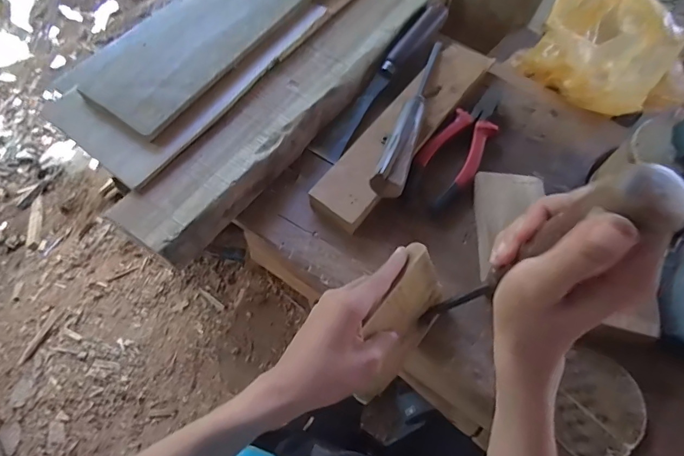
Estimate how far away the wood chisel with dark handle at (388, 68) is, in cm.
50.3
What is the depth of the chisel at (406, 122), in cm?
44.9
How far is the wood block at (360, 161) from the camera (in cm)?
46.2
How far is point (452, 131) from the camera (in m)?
0.457
